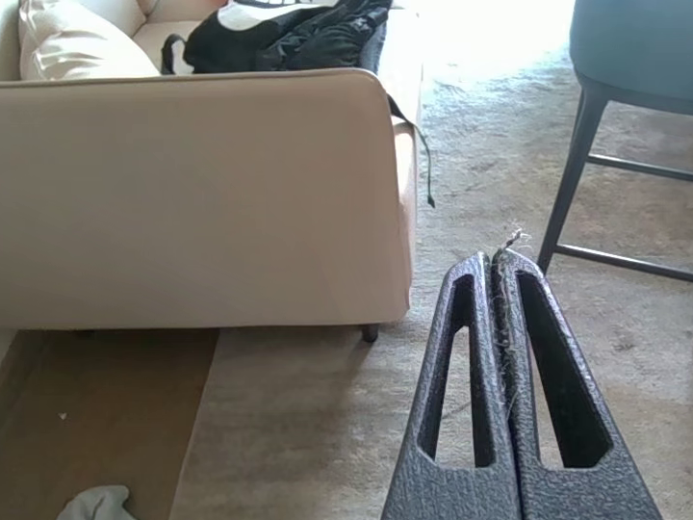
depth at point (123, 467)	49.1 in
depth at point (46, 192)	41.0 in
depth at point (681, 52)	35.4 in
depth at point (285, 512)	44.1 in
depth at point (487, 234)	59.8 in
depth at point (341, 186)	38.1 in
